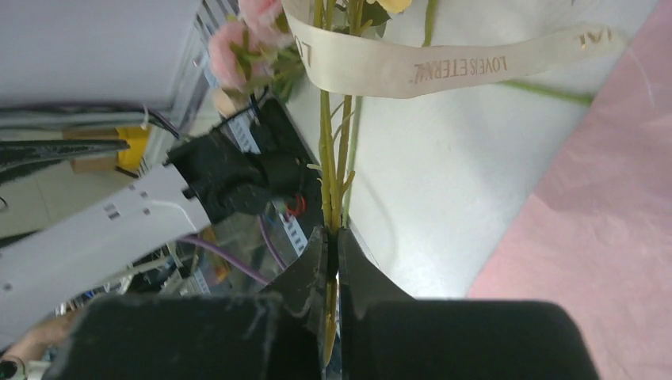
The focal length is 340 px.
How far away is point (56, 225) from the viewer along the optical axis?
29.2 centimetres

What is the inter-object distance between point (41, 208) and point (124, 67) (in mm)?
2268

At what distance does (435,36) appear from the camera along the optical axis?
28.6cm

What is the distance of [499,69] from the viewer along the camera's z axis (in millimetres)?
233

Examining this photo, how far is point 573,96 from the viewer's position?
0.231 metres

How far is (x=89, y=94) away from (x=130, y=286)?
7.780 ft

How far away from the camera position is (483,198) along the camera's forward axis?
0.289 meters

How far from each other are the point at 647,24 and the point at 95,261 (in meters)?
0.434

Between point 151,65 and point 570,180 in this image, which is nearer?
point 570,180

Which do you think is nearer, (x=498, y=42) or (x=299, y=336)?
(x=299, y=336)

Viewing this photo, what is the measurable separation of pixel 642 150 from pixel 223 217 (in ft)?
1.119

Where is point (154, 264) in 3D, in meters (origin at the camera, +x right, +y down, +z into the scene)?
(-1.357, 0.520, 2.528)

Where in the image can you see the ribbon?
(444, 67)

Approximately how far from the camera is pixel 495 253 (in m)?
0.289

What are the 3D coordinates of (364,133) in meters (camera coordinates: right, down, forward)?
(0.030, -0.065, 0.358)

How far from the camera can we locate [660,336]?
22.4 centimetres

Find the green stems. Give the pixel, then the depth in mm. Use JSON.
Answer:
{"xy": [326, 158], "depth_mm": 151}

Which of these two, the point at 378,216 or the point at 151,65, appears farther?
the point at 151,65

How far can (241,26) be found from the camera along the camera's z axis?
0.395 m
